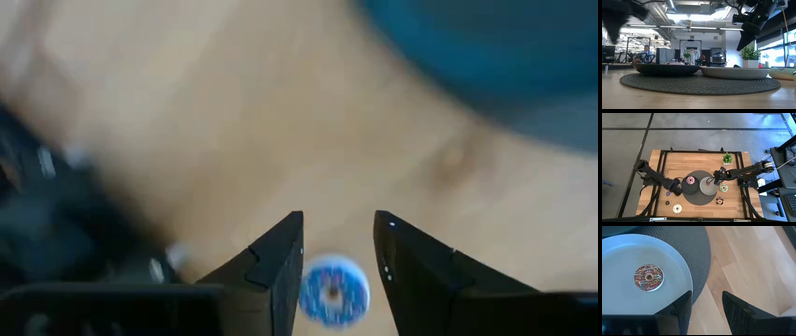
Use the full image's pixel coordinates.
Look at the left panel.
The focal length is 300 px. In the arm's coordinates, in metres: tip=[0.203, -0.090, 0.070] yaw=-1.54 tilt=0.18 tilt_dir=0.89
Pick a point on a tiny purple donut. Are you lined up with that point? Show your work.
Tiny purple donut: pixel (334, 289)
Going straight down, the gripper lands at: (337, 171)
Offset right in the picture ≈ -0.001 m
Offset up in the picture ≈ -0.087 m
Picture right, in the arm's axes = (cos(yaw), sin(yaw)) = (cos(-1.54), sin(-1.54)) = (0.031, -1.000)
Picture up, in the arm's axes = (-sin(yaw), cos(yaw)) = (1.000, 0.031)
Move = offset right × picture right + offset up × picture up = -0.001 × (0.031, -1.000) + (-0.087) × (1.000, 0.031) = (-0.087, -0.002) m
Goal = tip + move = (0.203, -0.090) + (-0.087, -0.002) = (0.116, -0.092) m
Distance to move = √((-0.087)² + (-0.002)²) = 0.087 m
Lined up (within 0.02 m)? 0.087 ≥ 0.02, so no
